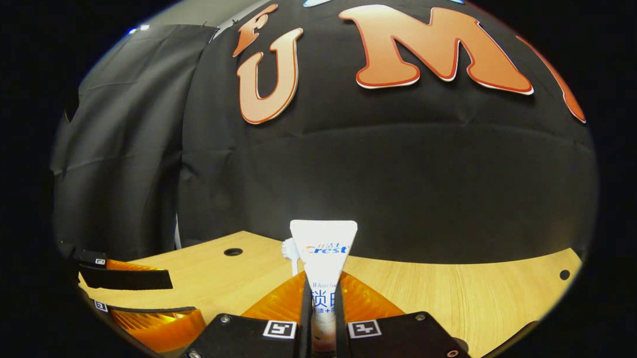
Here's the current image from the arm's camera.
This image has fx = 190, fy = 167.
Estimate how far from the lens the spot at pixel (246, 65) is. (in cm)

48.3cm, roughly.

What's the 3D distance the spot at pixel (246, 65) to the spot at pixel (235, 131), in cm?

27.3cm or so.

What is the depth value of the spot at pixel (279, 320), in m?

0.067m from the camera.

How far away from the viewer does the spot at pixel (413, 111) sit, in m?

Close to 0.254m.

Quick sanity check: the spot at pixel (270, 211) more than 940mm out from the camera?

no

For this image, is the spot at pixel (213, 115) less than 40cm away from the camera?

no

